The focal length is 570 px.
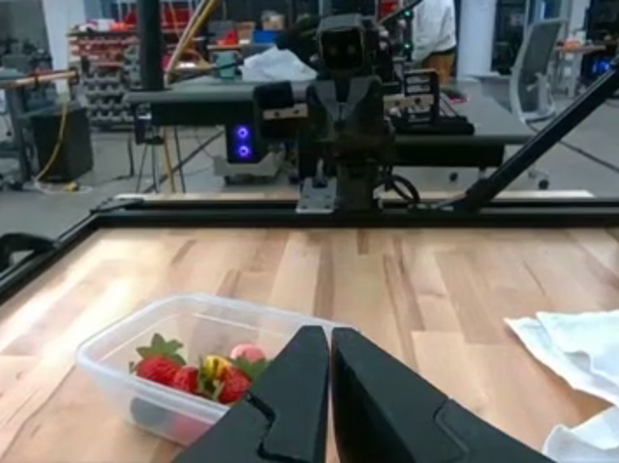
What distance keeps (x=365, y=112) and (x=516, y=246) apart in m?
0.290

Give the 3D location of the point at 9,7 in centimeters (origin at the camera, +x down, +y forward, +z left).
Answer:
(-173.3, 426.8, 232.3)

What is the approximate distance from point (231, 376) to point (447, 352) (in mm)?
210

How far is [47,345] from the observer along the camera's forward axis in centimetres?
56.1

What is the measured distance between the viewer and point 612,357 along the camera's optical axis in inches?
19.93

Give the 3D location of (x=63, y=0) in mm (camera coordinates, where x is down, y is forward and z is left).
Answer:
(-1798, 4331, 1920)

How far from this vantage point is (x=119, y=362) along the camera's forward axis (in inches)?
18.11

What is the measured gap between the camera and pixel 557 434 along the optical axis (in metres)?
0.424

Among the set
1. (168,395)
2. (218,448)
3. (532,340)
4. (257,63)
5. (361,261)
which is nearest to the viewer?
(218,448)

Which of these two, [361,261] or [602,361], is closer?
[602,361]

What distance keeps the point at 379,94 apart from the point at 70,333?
46.7cm

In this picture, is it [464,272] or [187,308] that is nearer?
[187,308]

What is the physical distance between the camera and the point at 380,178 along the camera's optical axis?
84.6 cm

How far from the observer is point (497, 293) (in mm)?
657

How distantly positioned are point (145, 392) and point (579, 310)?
0.460m

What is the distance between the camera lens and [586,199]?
2.924 ft

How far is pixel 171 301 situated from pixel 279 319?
0.102 metres

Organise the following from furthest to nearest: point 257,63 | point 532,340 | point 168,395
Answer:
point 257,63 > point 532,340 > point 168,395

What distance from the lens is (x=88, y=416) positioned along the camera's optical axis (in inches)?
17.86

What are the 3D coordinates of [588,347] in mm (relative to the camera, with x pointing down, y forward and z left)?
(106, 522, -253)

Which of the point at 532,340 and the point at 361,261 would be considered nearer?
the point at 532,340

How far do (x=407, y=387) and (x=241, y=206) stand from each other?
87.4 centimetres

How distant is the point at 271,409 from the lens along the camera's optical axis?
70 mm
